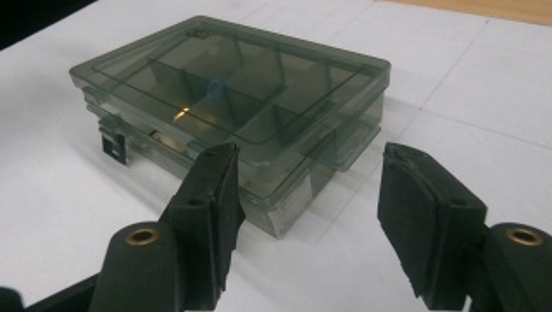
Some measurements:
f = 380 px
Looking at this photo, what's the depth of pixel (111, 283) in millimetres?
59 mm.
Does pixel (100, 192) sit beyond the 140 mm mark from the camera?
Yes.
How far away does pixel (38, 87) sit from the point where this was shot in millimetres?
407 mm.
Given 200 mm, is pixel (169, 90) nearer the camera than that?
No.
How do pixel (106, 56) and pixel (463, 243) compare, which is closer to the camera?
Pixel (463, 243).
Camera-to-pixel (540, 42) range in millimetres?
310 mm.
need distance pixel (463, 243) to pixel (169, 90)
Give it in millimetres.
264 mm.
